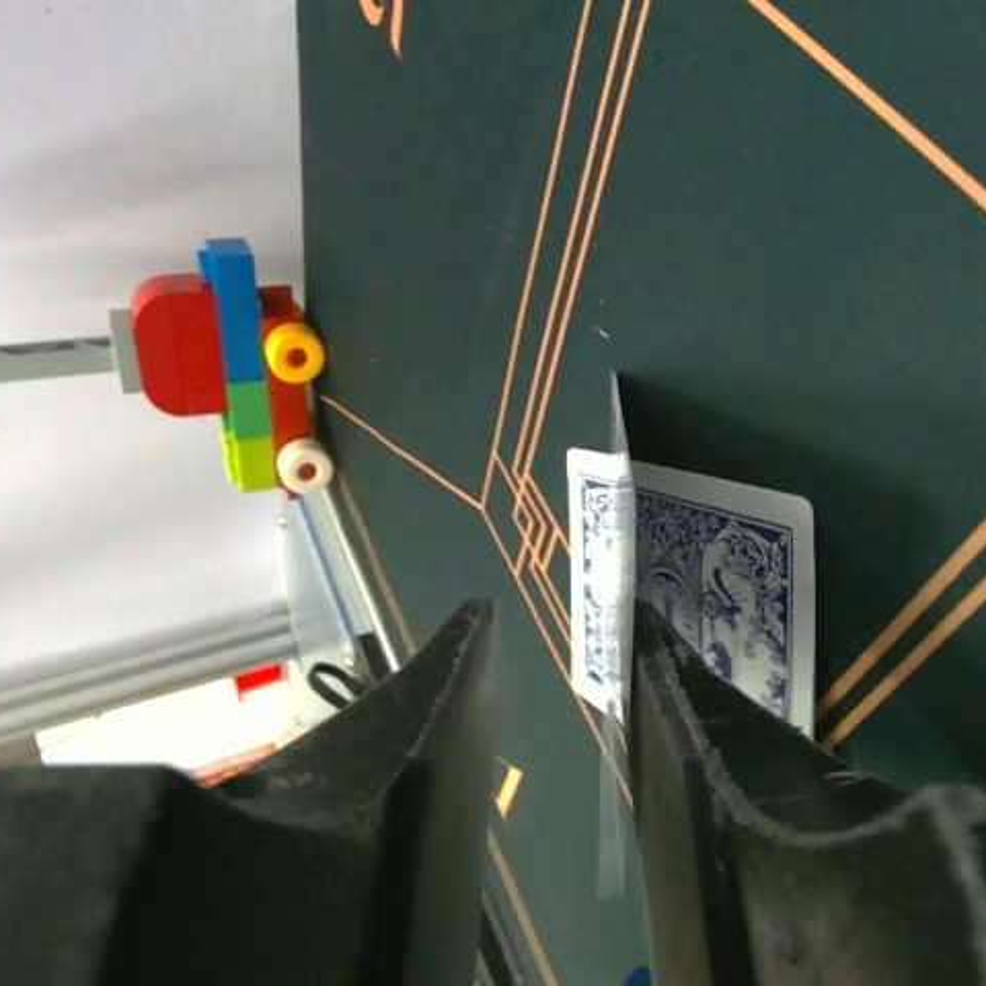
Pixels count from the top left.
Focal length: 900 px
<question>If this image were mirrored top-to-bottom, would the yellow disc at (292, 344) then be to the left or right of the card at (722, 533)?</question>
<answer>Left.</answer>
<question>In OpenGL-style texture coordinates with v = 0 at the bottom of the image, which has the greater v, the yellow disc at (292, 344) or the card at (722, 533)?</question>
<answer>The yellow disc.</answer>
<question>In a mirror-image copy of this picture, where would the yellow disc at (292, 344) be relative to the card at (722, 533): left or right?</question>
<answer>Right.</answer>
